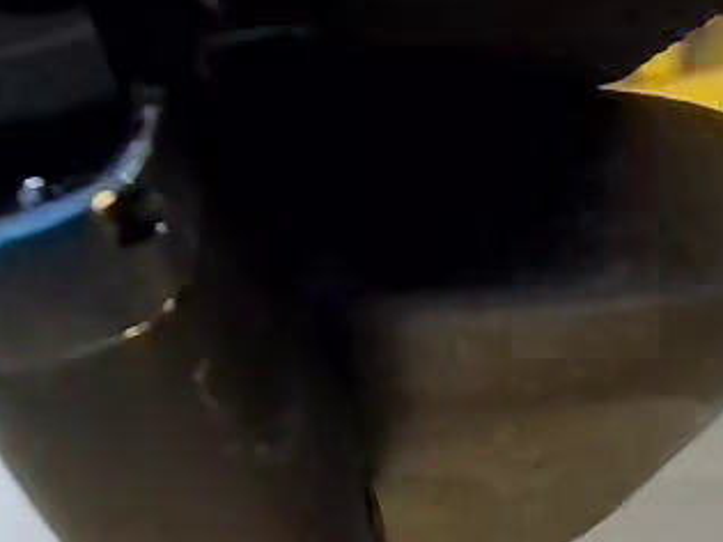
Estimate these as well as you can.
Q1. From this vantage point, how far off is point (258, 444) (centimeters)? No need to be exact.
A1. 6 centimeters

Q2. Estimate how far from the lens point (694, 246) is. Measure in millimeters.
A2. 83 millimeters

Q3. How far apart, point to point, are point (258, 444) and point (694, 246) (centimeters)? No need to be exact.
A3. 6 centimeters

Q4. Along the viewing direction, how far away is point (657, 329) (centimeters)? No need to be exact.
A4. 8 centimeters

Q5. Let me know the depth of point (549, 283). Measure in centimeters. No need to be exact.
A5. 7 centimeters

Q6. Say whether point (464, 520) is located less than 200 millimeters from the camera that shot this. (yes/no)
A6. yes

